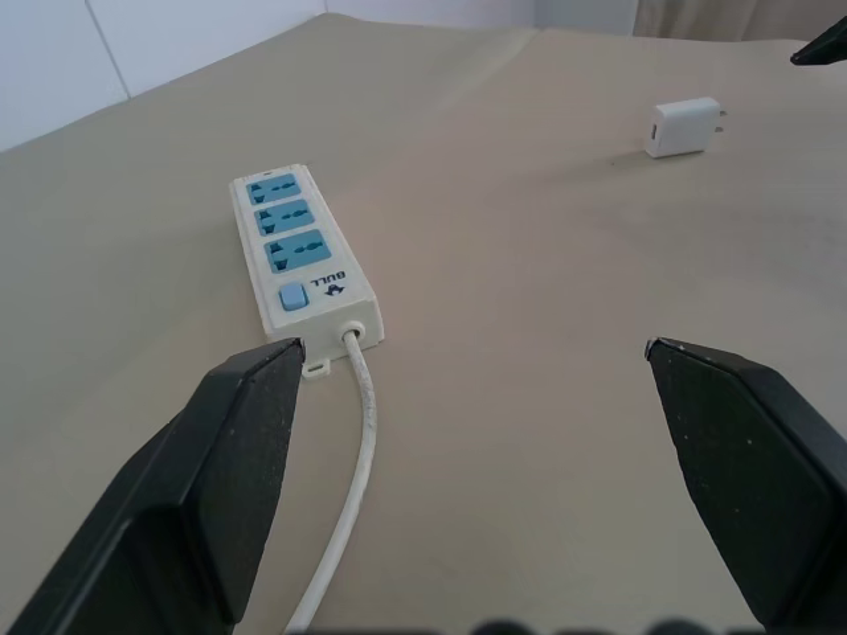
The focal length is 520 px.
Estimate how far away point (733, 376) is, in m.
0.075
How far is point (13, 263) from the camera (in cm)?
38.8
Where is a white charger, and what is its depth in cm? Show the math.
Pixel: (683, 126)
Edge pixels: (648, 132), (716, 122)
Span in pixels = √((716 − 648)² + (132 − 122)²) = 69 px
True span ≈ 5.2 cm
Depth = focal length × true span / span in pixels = 520 × 5.2 / 69 = 39.2 cm
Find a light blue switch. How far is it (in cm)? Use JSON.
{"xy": [293, 294], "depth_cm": 25.7}
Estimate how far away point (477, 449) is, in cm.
23.5
